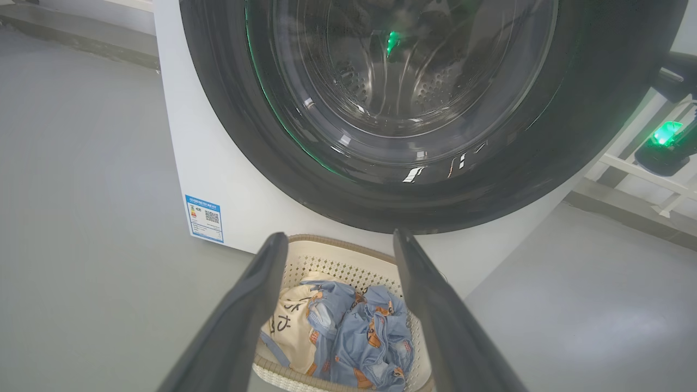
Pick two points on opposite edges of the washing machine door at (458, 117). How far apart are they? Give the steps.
Real size ≈ 46.7 cm
Edges: (218, 117), (628, 117)
Size in pixels = 628 - 218 = 410 px
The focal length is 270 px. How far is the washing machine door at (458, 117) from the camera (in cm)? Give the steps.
Depth = focal length * real size / size in pixels = 270 * 46.7 / 410 = 30.8 cm
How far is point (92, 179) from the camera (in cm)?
63.2
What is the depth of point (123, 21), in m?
1.229
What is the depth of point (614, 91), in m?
0.252
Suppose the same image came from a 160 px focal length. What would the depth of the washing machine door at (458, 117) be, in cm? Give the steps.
Depth = focal length * real size / size in pixels = 160 * 46.7 / 410 = 18.2 cm
